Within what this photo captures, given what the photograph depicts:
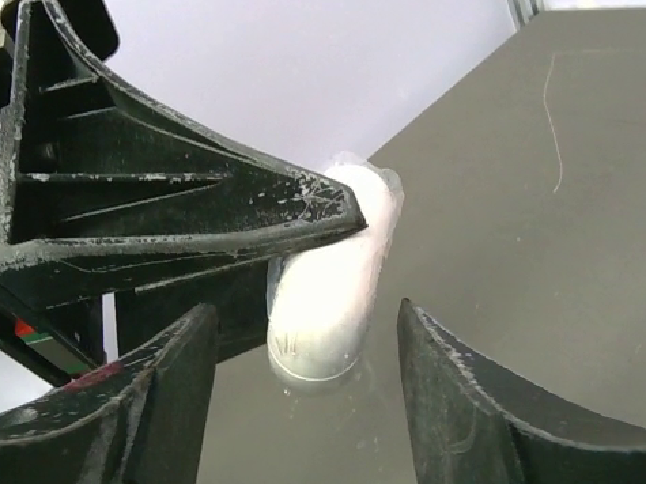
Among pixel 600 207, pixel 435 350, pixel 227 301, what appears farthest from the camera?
pixel 600 207

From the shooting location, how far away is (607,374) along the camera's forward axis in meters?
0.305

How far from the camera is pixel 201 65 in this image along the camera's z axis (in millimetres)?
545

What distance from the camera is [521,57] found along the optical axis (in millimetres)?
621

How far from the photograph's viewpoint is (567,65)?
1.833 ft

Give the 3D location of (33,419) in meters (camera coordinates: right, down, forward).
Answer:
(-0.040, 0.025, 0.073)

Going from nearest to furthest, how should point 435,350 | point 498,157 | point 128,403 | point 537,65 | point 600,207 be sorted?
point 128,403 < point 435,350 < point 600,207 < point 498,157 < point 537,65

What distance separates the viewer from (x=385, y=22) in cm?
62.9

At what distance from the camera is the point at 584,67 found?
0.543 m

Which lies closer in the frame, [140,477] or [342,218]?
[140,477]

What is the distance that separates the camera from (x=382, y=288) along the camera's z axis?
448mm

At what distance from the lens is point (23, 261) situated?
0.109m

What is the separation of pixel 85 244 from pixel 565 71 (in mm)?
566

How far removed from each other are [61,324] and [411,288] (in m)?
0.327

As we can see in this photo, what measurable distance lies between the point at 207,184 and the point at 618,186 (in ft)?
1.223

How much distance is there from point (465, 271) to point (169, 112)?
0.319 metres

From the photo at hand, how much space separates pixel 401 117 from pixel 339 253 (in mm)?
585

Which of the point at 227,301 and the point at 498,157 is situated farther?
the point at 498,157

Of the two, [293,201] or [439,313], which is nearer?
[293,201]

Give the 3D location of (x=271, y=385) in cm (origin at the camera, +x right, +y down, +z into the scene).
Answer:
(-4.1, 11.5, 42.8)

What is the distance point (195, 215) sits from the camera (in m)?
0.128

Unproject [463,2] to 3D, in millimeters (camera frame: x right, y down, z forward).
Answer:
(178, -304, 672)

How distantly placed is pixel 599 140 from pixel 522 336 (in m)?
0.209
